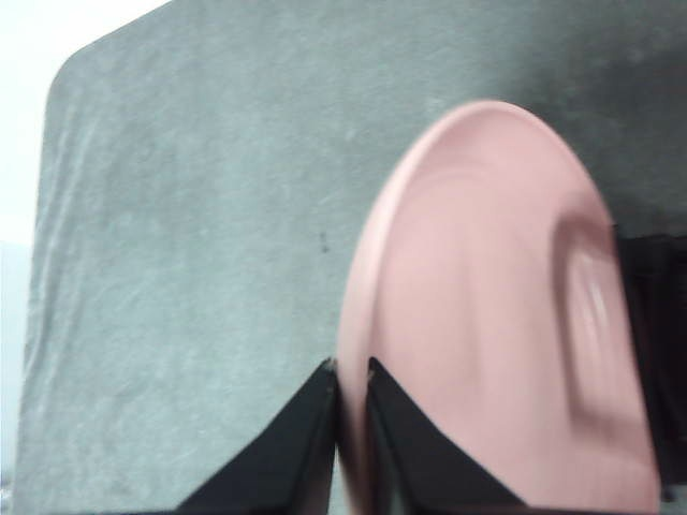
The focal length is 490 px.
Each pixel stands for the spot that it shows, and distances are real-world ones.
Q1. How far does point 176,113 sit from point 457,229?
A1. 358 millimeters.

Q2. Is the gap between the camera and point 434,251 smaller than 400 millimeters?
A2. Yep.

Q3. Distance, point 33,264 to point 288,407?
A3. 541 millimeters.

Q4. How much distance separates the camera from point 655,378?
A4. 229 millimeters.

Q5. Please tell me the depth of point 288,407 as seen from the camera.
A5. 98 millimeters.

Q6. What's the distance to point 466,498 from the camera position?
A6. 69 millimeters.

Q7. Are the camera and point 457,229 separated by more than 420 millimeters?
A7. Nope.

Q8. What is the distance between the camera and point 176,113?
A8. 466 millimeters.

